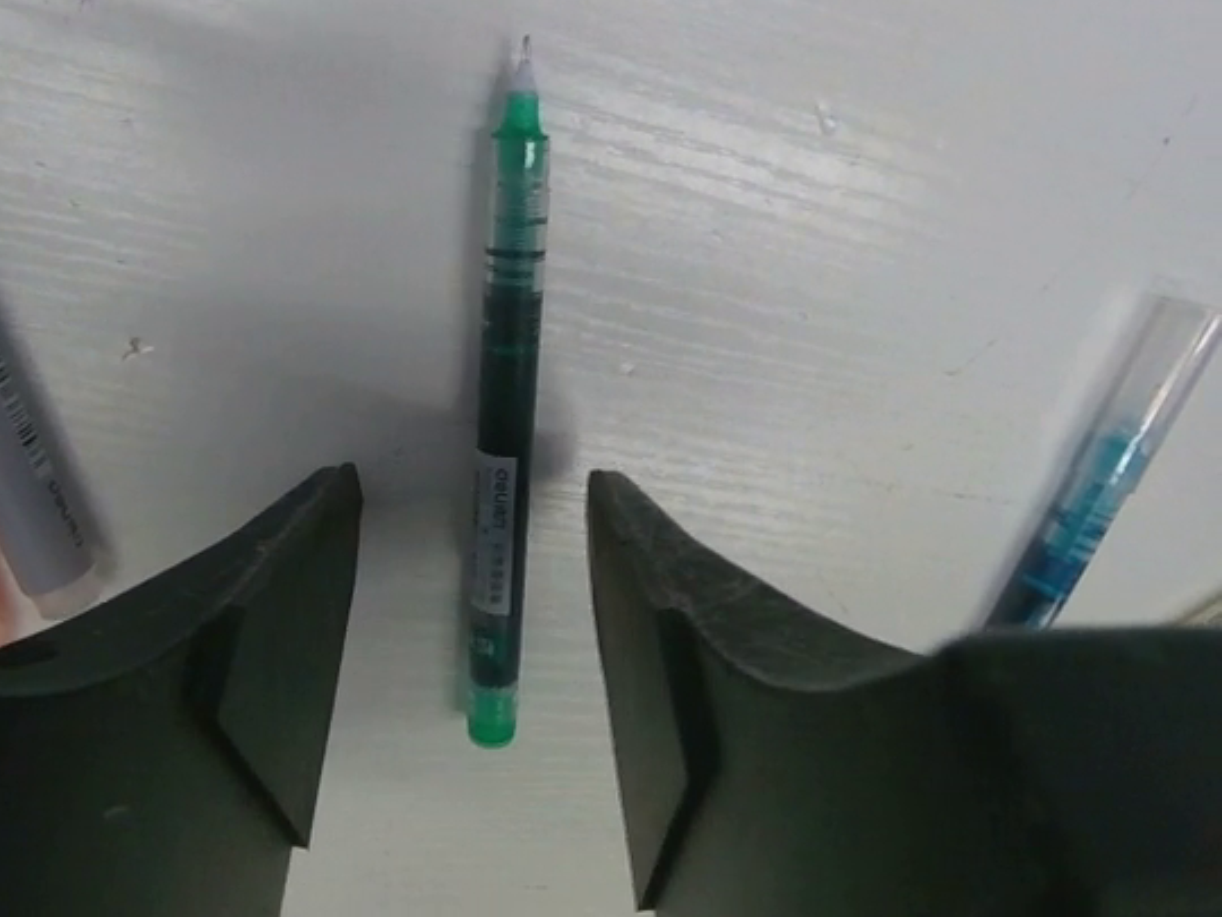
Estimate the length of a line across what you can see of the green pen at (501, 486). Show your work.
True span: about 12.5 cm
Opposite edges: (486, 746), (527, 38)
Apparent span = sqrt((527 - 486)^2 + (746 - 38)^2) = 709 px
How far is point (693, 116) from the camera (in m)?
0.14
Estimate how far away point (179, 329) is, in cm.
13.6
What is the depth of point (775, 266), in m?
0.15
